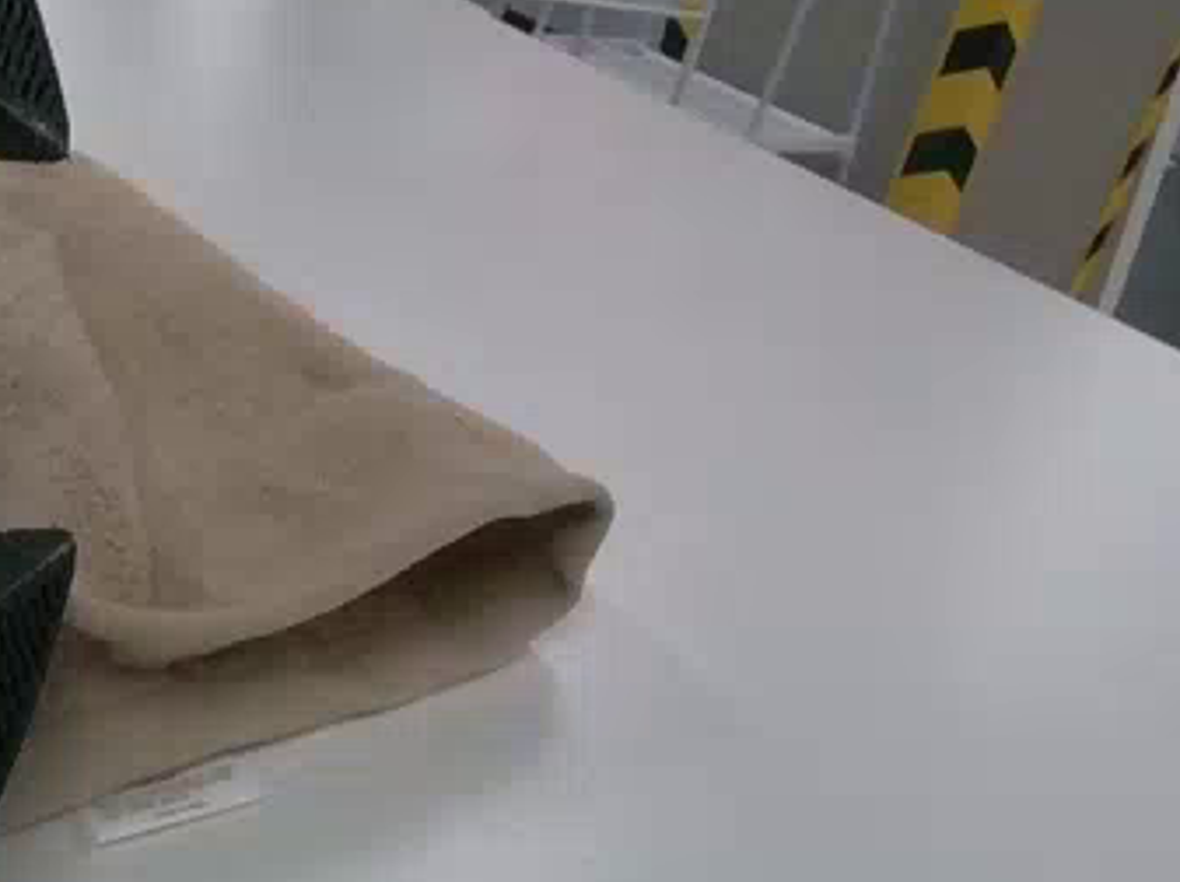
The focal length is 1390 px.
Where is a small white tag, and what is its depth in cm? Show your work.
Position in the image: (215, 785)
Endpoints: (87, 824), (256, 777)
Size in pixels = √((256 − 87)² + (824 − 777)²) = 175 px
Physical size ≈ 2.8 cm
Distance from the camera = focal length × physical size ÷ size in pixels = 1390 × 2.8 ÷ 175 = 22.2 cm
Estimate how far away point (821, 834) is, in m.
0.253
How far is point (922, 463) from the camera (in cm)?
41.3
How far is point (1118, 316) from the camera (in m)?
3.646
